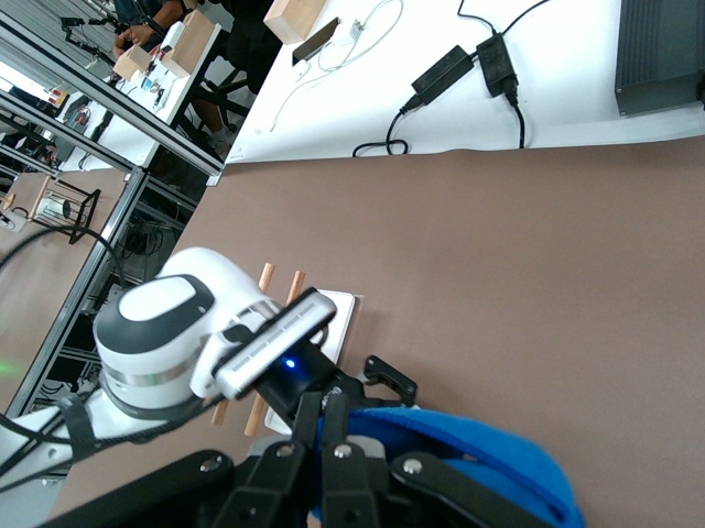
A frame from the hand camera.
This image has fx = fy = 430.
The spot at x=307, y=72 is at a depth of 115.5 cm.
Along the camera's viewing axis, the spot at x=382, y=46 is 97.9 cm out.
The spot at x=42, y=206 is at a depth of 191.1 cm.
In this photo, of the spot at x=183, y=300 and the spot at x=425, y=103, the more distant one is the spot at x=425, y=103.
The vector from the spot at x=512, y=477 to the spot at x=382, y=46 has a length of 101.0 cm.
